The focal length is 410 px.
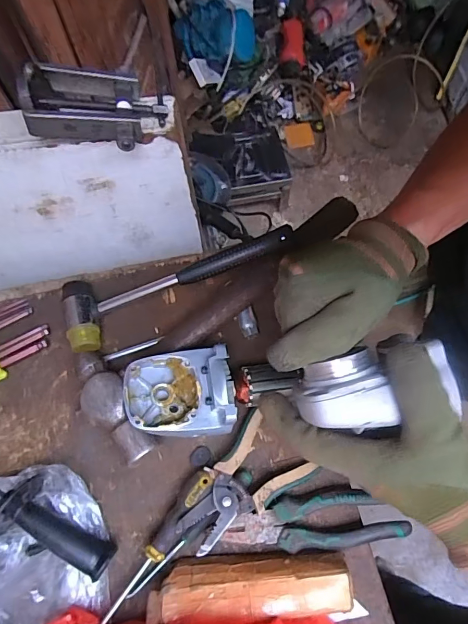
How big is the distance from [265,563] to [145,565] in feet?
0.373

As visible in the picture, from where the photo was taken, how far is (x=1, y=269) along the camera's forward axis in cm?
61.9

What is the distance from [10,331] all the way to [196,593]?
349mm

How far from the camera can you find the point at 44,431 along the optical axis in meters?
0.441

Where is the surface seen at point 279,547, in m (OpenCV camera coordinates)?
(0.045, 0.229, 0.371)

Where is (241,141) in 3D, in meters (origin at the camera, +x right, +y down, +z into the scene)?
(0.032, -0.550, 1.423)

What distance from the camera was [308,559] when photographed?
35.8cm

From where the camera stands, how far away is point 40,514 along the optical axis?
0.380 metres

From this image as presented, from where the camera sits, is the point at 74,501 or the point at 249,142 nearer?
the point at 74,501

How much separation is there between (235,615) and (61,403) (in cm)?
27.7

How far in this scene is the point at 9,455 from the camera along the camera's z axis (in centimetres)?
43.4

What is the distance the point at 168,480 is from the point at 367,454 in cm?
23.9

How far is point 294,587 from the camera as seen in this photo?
0.336 metres

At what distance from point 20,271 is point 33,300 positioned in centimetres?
15.4

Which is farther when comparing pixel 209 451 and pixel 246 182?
pixel 246 182

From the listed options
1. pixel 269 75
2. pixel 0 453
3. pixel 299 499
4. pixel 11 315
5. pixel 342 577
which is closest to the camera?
pixel 342 577

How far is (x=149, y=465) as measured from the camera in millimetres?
423

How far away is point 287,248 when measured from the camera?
1.452 feet

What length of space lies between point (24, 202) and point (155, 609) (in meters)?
0.463

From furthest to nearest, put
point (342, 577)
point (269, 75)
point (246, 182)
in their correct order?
point (269, 75) → point (246, 182) → point (342, 577)

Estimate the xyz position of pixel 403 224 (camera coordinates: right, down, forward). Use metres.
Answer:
(0.123, -0.061, 0.296)

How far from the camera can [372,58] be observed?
1.705m
